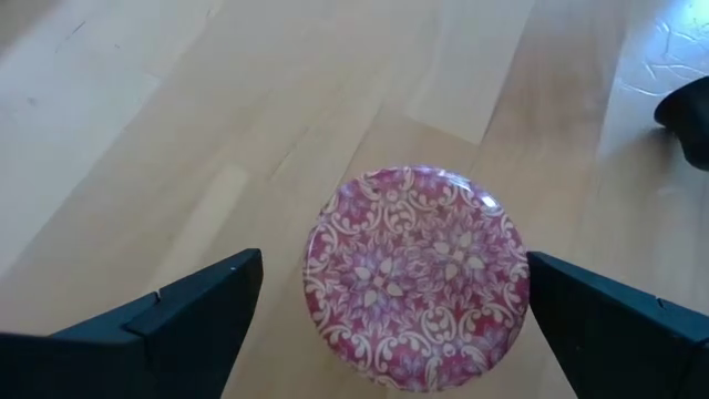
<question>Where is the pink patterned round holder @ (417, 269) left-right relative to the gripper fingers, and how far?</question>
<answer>right by 0.6 centimeters</answer>
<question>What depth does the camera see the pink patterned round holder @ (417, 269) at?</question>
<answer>around 10.1 centimeters</answer>
